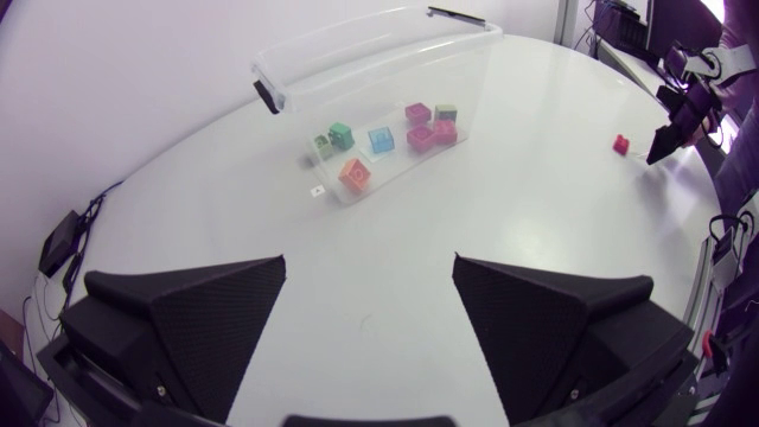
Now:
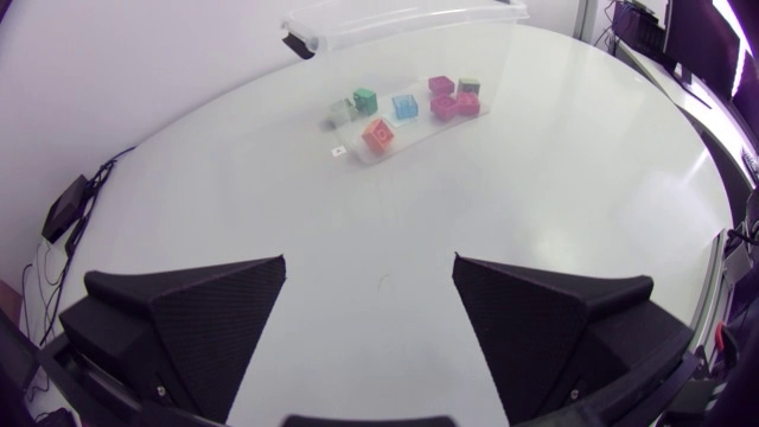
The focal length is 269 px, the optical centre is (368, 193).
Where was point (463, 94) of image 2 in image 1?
[439, 122]
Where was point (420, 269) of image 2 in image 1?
[400, 308]
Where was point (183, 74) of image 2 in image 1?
[164, 107]
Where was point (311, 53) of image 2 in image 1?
[277, 111]
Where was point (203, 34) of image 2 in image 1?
[181, 66]
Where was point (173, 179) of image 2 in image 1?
[162, 218]
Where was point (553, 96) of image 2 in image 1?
[533, 112]
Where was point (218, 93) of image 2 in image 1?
[200, 123]
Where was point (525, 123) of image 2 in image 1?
[505, 146]
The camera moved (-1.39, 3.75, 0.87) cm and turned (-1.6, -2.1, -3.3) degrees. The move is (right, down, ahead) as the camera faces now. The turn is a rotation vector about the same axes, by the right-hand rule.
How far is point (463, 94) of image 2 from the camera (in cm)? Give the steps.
Same point in image 1: (439, 122)
Lens distortion: too large to triangulate
Depth by eye ~ 31.8 cm
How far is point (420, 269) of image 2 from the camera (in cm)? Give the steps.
Same point in image 1: (400, 308)
Lens distortion: too large to triangulate
Depth by eye ~ 24.4 cm
